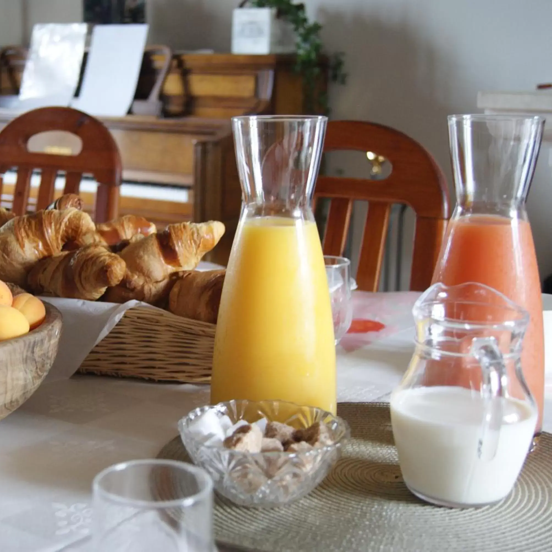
The physical length of the glass carafe of pink juice @ [497, 221] comes to roughly 0.9 ft.
As far as I can tell, the wicker bread basket is 4.6 ft from the camera.
